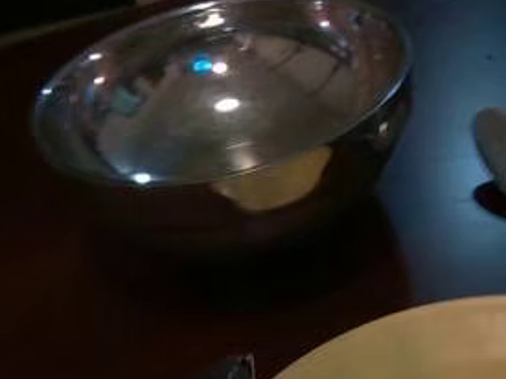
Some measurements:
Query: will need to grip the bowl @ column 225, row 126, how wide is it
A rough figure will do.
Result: About 145 millimeters
